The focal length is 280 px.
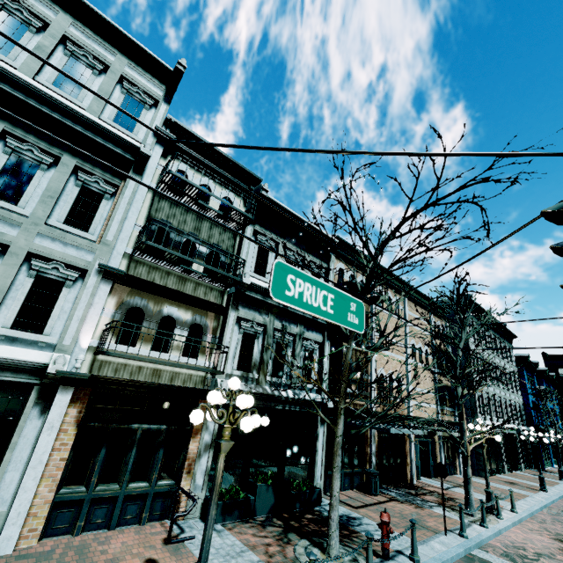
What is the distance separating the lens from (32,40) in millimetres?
8070

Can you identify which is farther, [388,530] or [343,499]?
[343,499]

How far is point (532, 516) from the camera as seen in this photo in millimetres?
12875

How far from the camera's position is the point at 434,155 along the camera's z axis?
2.06 meters

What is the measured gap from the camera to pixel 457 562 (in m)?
7.78

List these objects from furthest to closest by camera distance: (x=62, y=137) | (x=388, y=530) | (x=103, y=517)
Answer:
(x=62, y=137), (x=388, y=530), (x=103, y=517)

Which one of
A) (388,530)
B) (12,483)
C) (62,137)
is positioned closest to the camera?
(12,483)

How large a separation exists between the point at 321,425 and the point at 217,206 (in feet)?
32.4

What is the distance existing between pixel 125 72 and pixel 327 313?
1120cm

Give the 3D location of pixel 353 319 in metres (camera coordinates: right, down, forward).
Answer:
(0.99, 0.53, 3.87)

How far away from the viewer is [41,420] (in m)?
6.46

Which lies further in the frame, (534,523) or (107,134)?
(534,523)

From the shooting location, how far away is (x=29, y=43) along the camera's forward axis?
8.00 meters

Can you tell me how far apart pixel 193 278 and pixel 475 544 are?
1241cm

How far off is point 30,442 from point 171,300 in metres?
4.62

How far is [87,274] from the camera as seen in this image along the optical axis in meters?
7.59

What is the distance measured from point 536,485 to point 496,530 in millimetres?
14847

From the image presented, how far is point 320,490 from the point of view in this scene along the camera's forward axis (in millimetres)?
10305

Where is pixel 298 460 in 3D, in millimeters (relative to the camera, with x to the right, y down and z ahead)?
(660, 6891, 10836)

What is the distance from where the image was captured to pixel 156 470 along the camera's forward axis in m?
7.70

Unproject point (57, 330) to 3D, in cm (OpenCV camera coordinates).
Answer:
(-563, 123, 708)

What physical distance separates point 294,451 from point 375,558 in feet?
13.4

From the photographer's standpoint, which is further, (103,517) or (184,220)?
(184,220)
